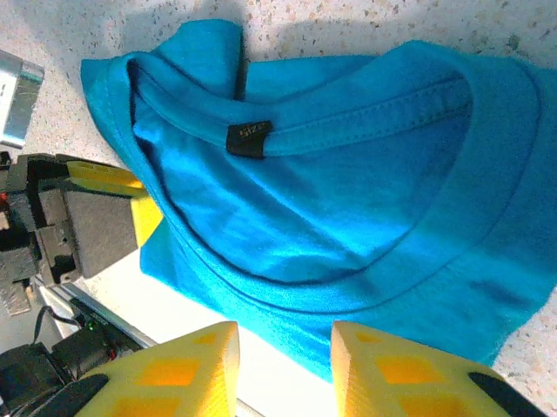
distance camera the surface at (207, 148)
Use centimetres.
17.1 centimetres
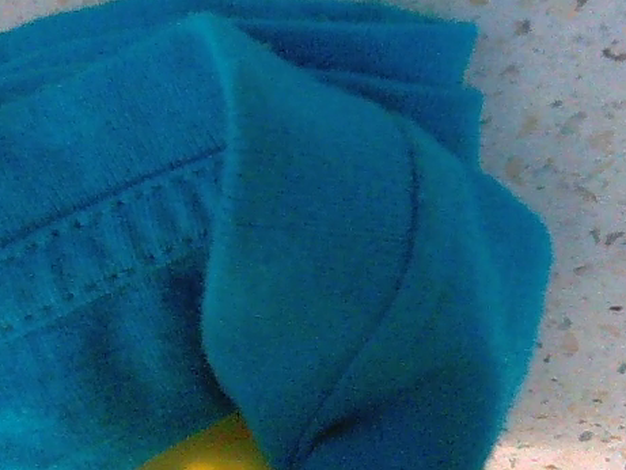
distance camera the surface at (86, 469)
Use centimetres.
9.0 centimetres
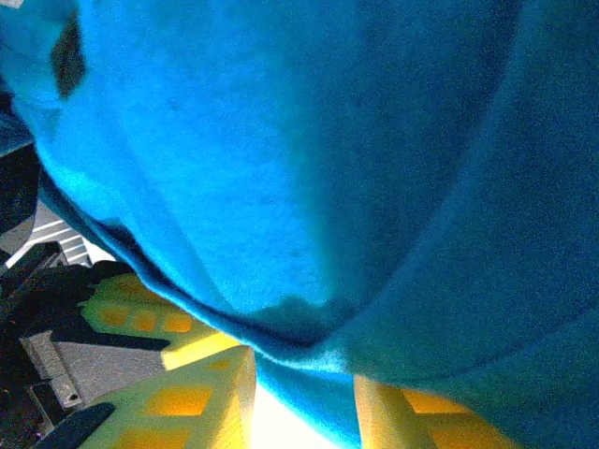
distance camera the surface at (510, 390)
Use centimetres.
6.2 centimetres
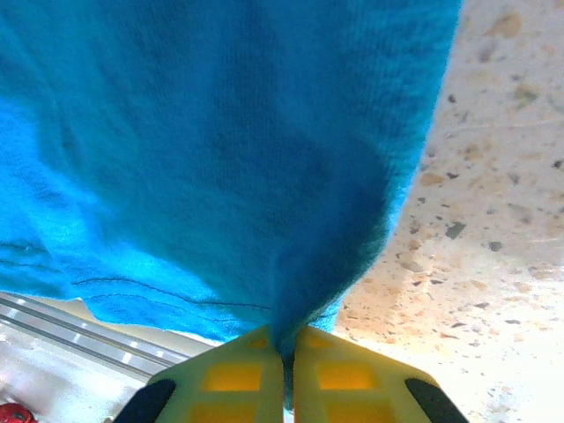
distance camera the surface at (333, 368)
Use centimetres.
7.1 centimetres
